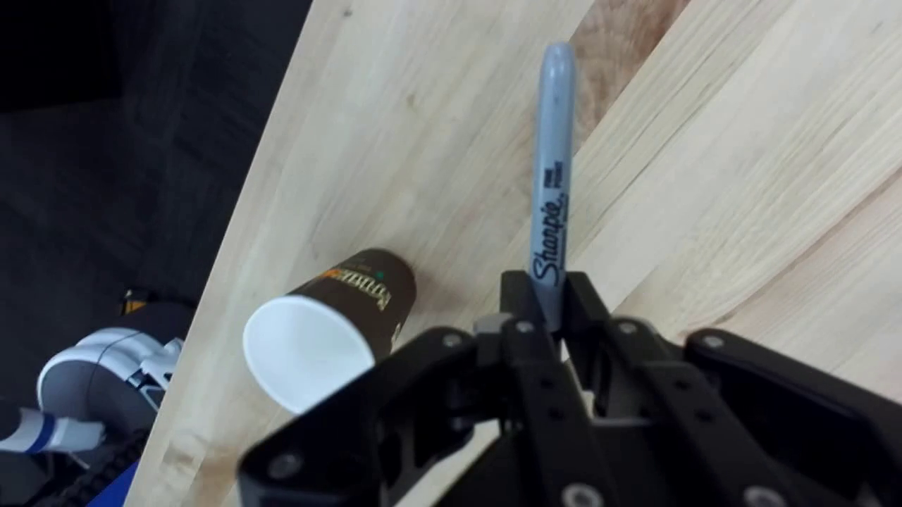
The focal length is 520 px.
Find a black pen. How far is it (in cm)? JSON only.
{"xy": [552, 169], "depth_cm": 15.8}
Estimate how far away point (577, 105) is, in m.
0.31
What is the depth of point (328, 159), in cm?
37.5
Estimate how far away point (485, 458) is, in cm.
8.9
